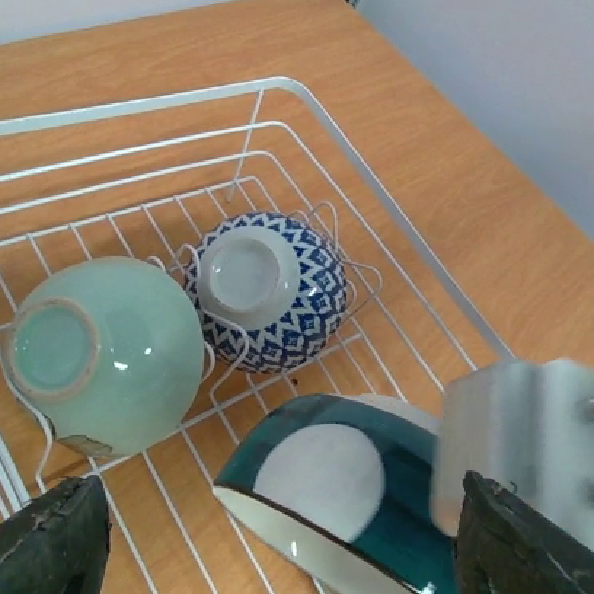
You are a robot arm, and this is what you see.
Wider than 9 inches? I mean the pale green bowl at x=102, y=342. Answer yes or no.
No.
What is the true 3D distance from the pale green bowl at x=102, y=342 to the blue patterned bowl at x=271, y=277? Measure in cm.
11.5 centimetres.
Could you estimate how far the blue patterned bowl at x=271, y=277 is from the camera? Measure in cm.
35.4 centimetres.
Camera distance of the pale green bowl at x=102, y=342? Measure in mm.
285 millimetres.
